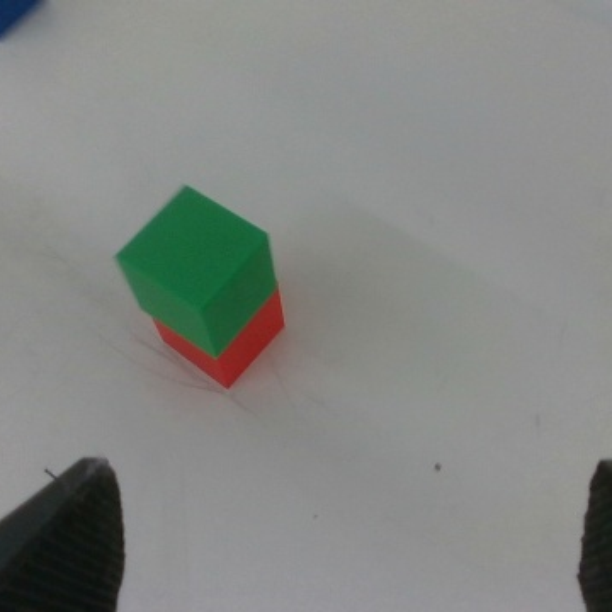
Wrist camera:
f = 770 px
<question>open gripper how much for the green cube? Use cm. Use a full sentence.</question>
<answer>To grasp the green cube, the gripper must open about 6.8 cm.</answer>
